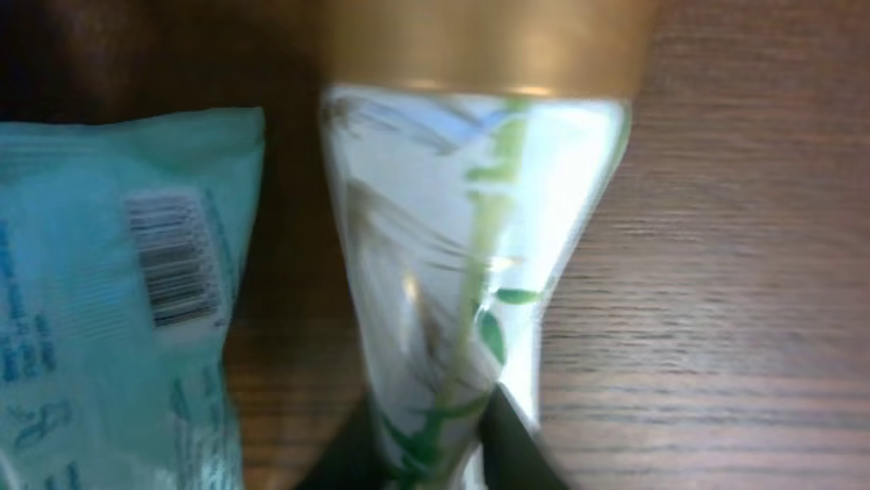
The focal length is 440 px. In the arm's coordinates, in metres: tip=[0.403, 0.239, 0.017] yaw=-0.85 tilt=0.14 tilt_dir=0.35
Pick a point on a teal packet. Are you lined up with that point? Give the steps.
Teal packet: pixel (128, 196)
Where the gripper would land: (430, 405)
Error right in the picture ≈ -0.053 m
Error up in the picture ≈ 0.046 m
Picture right, in the arm's axes = (cos(yaw), sin(yaw)) = (cos(-0.85), sin(-0.85)) = (0.660, -0.751)
Picture up, in the arm's axes = (-sin(yaw), cos(yaw)) = (0.751, 0.660)
Move = error right · picture right + error up · picture up = -0.053 · (0.660, -0.751) + 0.046 · (0.751, 0.660) = (0.000, 0.070) m
New position = tip + move = (0.403, 0.239) + (0.000, 0.070) = (0.403, 0.309) m
Length of the move = √(0.000² + 0.070²) = 0.070 m
Lined up (within 0.02 m)? 0.070 ≥ 0.02, so no
